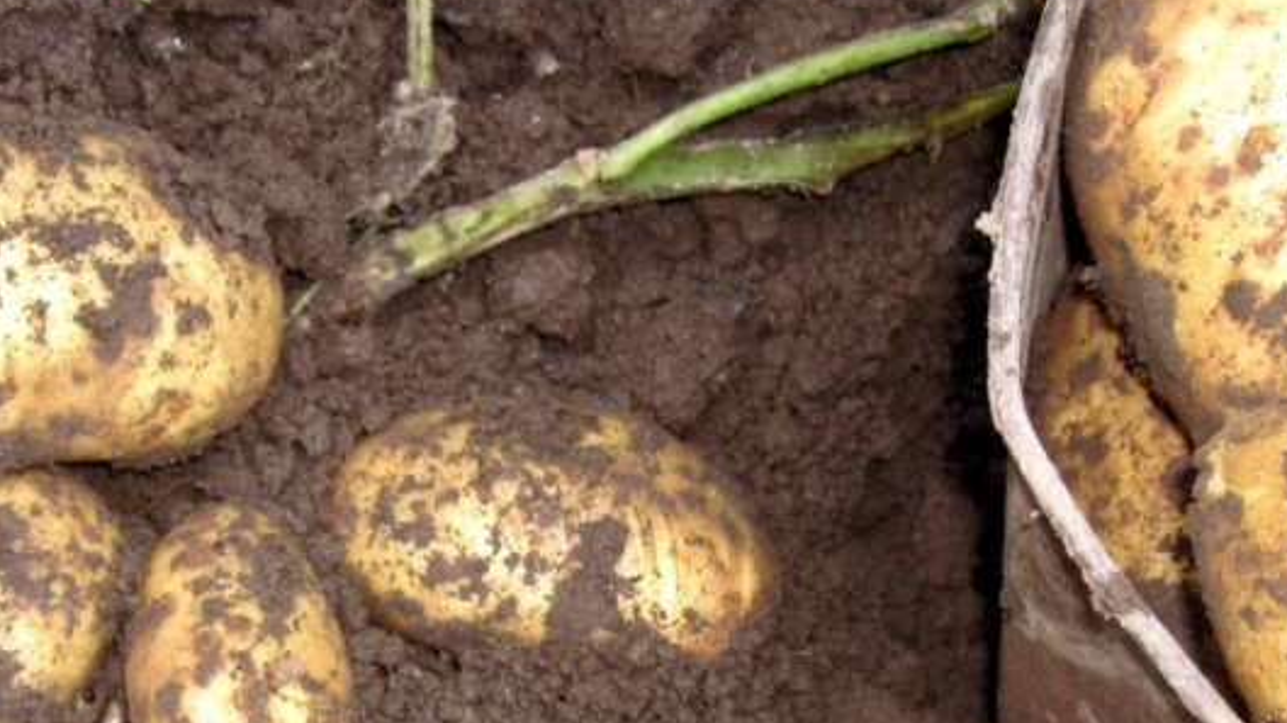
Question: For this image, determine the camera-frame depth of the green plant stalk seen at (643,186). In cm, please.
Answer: 50 centimeters

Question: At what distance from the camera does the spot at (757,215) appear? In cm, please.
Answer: 53 centimeters

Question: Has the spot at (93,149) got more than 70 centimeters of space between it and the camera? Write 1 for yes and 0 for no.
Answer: 0

